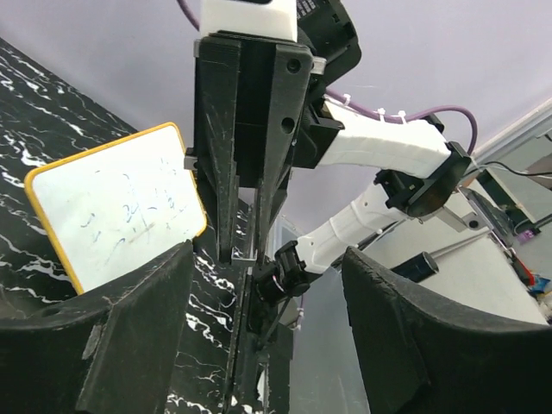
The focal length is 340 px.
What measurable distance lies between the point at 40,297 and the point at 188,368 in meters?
0.222

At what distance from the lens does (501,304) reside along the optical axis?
2.150 metres

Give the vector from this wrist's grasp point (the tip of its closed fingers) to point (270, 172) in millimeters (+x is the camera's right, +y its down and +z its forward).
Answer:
(2, -40, 44)

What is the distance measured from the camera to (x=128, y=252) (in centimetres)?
47.5

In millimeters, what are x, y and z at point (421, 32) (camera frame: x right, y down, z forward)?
(295, -343, 650)

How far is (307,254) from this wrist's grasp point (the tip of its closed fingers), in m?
0.463

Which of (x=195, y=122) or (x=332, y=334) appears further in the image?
(x=332, y=334)

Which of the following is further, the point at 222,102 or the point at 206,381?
the point at 206,381

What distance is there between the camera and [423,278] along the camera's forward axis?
3.090 feet

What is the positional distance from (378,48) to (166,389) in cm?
72.4

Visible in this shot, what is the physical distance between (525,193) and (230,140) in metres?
3.411

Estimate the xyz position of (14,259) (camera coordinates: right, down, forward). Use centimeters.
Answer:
(-32.6, 6.4, 42.7)

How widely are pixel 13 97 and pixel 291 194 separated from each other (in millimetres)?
618

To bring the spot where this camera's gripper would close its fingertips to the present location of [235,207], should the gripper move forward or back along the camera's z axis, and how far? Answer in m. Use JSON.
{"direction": "forward", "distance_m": 0.047}

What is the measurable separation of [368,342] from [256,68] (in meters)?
0.162

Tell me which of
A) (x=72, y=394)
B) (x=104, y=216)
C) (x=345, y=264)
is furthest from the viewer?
(x=104, y=216)

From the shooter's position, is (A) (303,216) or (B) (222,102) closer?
(B) (222,102)

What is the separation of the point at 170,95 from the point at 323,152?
0.509 meters

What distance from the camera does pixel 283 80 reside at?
0.191 meters

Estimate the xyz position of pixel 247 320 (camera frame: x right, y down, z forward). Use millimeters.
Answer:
(-42, 205, 624)

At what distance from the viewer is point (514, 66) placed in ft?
2.224

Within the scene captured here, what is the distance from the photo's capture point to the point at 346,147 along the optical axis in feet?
1.192

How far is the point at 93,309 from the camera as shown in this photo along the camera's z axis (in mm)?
75

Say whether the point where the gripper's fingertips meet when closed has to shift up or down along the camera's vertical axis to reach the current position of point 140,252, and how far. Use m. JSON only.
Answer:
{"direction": "down", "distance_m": 0.044}

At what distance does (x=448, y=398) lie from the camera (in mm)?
63

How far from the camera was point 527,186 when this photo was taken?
111.58 inches

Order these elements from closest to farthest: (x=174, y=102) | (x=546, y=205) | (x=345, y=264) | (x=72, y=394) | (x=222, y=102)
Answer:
(x=72, y=394), (x=345, y=264), (x=222, y=102), (x=174, y=102), (x=546, y=205)
